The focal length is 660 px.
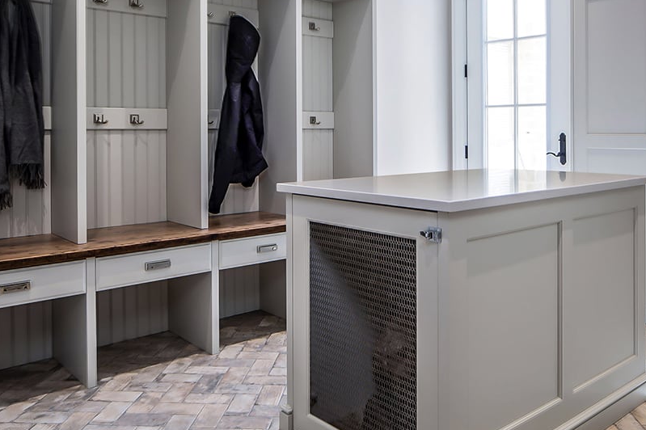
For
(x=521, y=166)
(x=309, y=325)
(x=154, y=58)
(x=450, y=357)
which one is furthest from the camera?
(x=521, y=166)

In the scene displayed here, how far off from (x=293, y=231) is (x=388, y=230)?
1.59 ft

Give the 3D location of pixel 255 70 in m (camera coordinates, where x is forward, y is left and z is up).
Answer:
(3.87, 0.39, 0.84)

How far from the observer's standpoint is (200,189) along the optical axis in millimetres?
3249

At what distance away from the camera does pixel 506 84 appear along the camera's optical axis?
414cm

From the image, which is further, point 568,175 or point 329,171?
point 329,171

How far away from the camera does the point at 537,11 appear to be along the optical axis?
12.9 feet

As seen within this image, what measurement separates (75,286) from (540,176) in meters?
1.90

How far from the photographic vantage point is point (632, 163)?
337cm

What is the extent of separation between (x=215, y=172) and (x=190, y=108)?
376mm

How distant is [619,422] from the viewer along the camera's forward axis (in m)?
2.32

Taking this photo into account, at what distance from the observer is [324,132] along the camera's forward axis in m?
4.22

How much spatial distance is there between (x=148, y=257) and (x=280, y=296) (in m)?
1.07

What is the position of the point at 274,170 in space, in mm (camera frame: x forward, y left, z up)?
(3802, 277, 258)

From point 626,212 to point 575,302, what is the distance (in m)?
0.47

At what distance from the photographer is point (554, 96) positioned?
12.7ft

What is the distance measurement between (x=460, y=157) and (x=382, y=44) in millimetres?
969

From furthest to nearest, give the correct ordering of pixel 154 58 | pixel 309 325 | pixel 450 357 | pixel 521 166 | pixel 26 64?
pixel 521 166, pixel 154 58, pixel 26 64, pixel 309 325, pixel 450 357

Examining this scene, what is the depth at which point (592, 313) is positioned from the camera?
7.19 ft

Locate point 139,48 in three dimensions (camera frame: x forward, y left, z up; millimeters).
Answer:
(3412, 930, 845)

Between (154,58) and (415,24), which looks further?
(415,24)

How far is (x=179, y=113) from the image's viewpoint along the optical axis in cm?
340

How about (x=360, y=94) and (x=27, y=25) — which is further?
(x=360, y=94)
